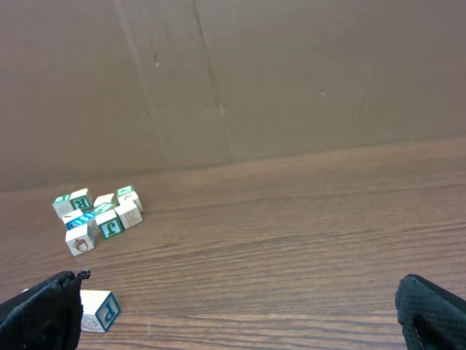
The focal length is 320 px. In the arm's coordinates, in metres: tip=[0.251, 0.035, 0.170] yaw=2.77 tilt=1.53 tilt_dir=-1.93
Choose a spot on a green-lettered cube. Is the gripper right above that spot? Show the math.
Green-lettered cube: pixel (108, 220)
Spot straight below the gripper: below the picture
Error right in the picture ≈ -0.250 m
Error up in the picture ≈ 0.325 m
Picture right, in the arm's axes = (cos(yaw), sin(yaw)) = (cos(2.77), sin(2.77)) = (-0.932, 0.363)
Picture up, in the arm's axes = (-sin(yaw), cos(yaw)) = (-0.363, -0.932)
Move = error right × picture right + error up × picture up = -0.250 × (-0.932, 0.363) + 0.325 × (-0.363, -0.932) = (0.115, -0.394) m
Goal = tip + move = (0.251, 0.035) + (0.115, -0.394) = (0.366, -0.359) m
Distance to move = √(0.115² + (-0.394)²) = 0.410 m
Lined up (within 0.02 m)? 0.410 ≥ 0.02, so no
